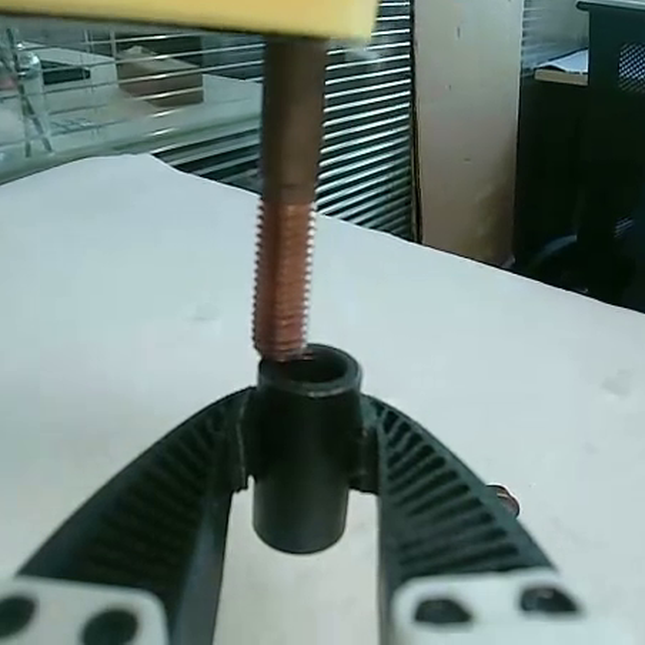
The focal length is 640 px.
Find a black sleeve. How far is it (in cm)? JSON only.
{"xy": [303, 453], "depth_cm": 12.5}
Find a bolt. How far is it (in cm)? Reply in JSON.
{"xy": [283, 246], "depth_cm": 12.4}
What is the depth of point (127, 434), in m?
0.324
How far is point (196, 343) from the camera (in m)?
0.402
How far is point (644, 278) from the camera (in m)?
0.510
